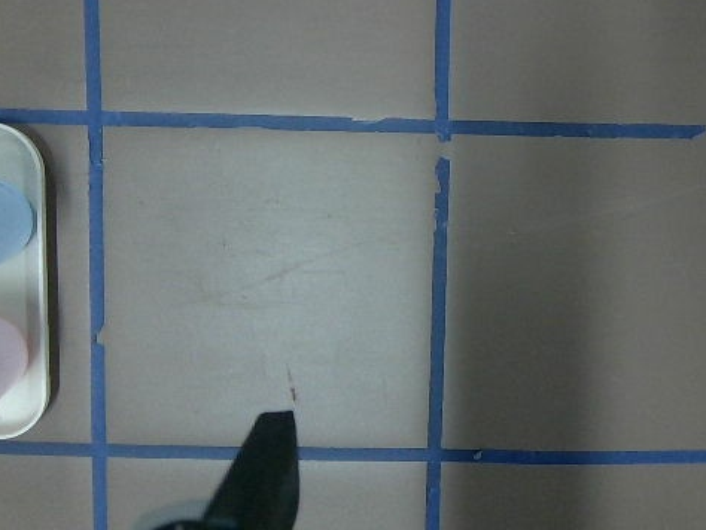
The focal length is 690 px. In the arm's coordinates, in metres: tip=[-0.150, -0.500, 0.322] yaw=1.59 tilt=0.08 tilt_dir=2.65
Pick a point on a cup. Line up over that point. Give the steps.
Cup: at (2, 213)
Going straight down, the gripper lands at: (455, 235)
Gap right in the image ~ -0.292 m
Gap up in the image ~ 0.027 m
Image right, in the arm's axes = (cos(yaw), sin(yaw)) = (cos(1.59), sin(1.59)) = (-0.019, 1.000)
Image up, in the arm's axes = (-sin(yaw), cos(yaw)) = (-1.000, -0.019)
Move = gap right * image right + gap up * image up = -0.292 * (-0.019, 1.000) + 0.027 * (-1.000, -0.019) = (-0.021, -0.293) m
Goal = tip + move = (-0.150, -0.500) + (-0.021, -0.293) = (-0.171, -0.793) m
Distance to move = sqrt((-0.021)**2 + (-0.293)**2) = 0.294 m
Lined up before moving (within 0.02 m)? 0.294 >= 0.02, so no
